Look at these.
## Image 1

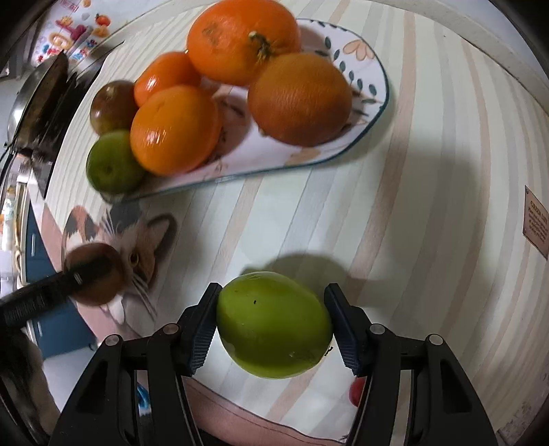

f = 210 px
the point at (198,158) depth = 118 millimetres
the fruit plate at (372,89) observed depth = 100 millimetres
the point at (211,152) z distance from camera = 138 millimetres
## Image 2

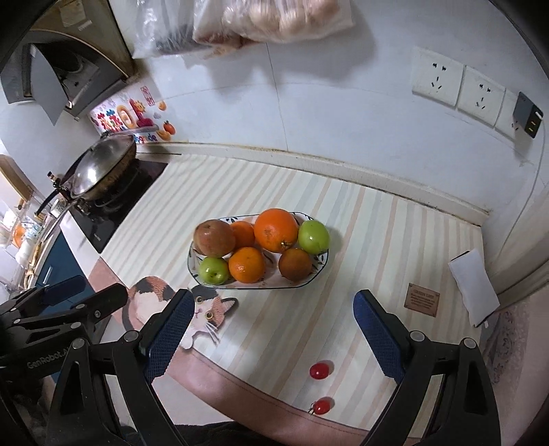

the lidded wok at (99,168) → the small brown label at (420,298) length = 900 millimetres
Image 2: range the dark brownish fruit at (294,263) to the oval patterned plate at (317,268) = 49 millimetres
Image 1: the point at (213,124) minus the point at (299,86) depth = 35 millimetres
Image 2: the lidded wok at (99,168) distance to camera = 483 millimetres
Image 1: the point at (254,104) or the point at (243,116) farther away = the point at (243,116)
